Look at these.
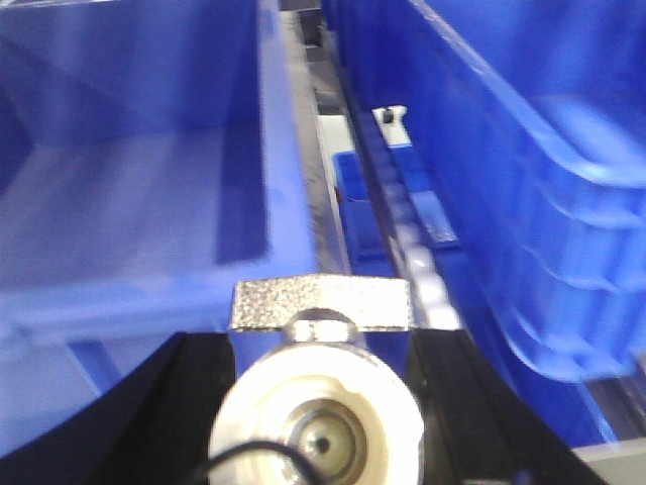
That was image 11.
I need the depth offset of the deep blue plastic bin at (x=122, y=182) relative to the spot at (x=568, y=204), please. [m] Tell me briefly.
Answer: It's 0.30 metres deeper.
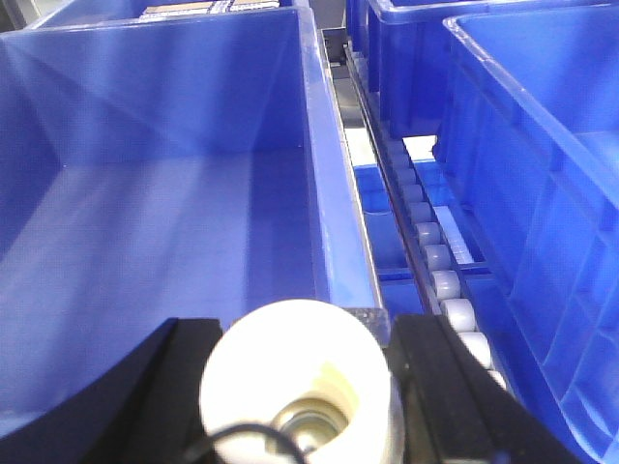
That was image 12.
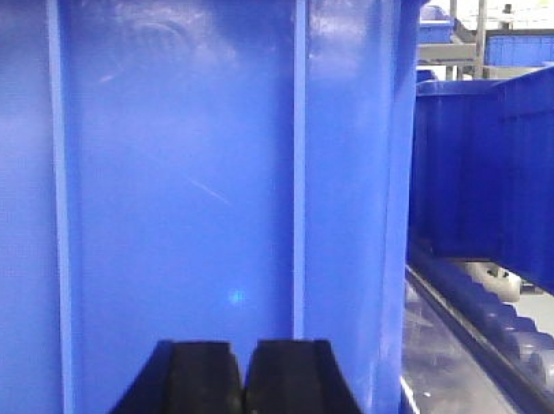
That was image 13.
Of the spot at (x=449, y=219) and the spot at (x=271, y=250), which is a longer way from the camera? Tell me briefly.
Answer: The spot at (x=449, y=219) is deeper.
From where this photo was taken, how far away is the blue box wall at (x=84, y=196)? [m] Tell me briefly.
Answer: It's 0.19 metres away.
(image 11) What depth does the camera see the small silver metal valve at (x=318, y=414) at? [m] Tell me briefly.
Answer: I'd estimate 0.09 metres.
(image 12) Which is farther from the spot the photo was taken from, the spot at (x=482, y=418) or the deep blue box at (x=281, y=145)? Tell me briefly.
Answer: The deep blue box at (x=281, y=145) is further away.
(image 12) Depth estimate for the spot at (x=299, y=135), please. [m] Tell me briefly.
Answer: Around 0.60 metres.
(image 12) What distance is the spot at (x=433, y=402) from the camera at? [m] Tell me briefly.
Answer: Its depth is about 0.08 metres.
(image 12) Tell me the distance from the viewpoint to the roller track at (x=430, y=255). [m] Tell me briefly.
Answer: The roller track at (x=430, y=255) sits about 0.47 metres away.
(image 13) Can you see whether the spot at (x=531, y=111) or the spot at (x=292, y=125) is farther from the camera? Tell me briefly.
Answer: My answer is the spot at (x=531, y=111).
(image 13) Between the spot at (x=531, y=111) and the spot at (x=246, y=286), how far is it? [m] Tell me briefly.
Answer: It comes to 0.39 metres.
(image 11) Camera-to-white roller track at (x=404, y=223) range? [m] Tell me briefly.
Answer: Somewhere near 0.49 metres.
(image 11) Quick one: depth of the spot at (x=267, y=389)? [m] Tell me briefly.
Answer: Somewhere near 0.09 metres.
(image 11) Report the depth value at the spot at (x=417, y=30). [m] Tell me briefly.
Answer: It's 0.50 metres away.
